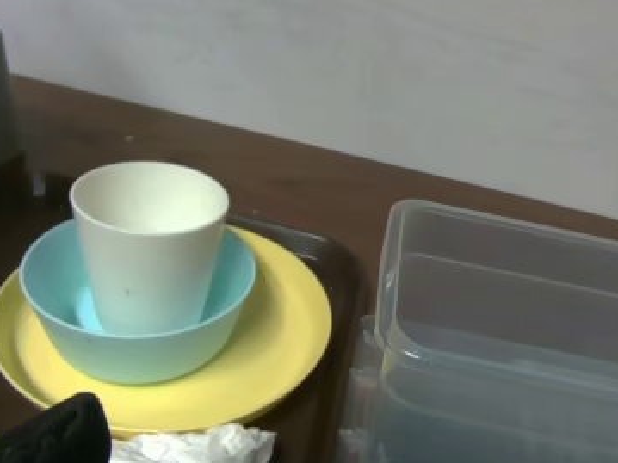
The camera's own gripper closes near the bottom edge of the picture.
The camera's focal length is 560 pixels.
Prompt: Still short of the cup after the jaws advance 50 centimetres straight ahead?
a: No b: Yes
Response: a

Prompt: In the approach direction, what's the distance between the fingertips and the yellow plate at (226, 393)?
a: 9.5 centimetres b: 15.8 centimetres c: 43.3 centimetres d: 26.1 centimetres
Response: b

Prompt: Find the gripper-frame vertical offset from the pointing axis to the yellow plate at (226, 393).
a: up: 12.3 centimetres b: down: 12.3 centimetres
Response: b

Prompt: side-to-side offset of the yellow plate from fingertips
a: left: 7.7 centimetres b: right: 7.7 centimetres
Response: a

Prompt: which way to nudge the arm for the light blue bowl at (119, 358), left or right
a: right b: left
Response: b

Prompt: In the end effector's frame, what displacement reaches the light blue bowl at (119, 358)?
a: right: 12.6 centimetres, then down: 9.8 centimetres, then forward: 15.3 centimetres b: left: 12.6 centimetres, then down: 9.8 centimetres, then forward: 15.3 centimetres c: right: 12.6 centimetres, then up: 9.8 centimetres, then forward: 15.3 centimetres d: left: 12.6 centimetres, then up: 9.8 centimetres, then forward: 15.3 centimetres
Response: b

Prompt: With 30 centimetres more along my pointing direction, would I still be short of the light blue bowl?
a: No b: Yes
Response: a

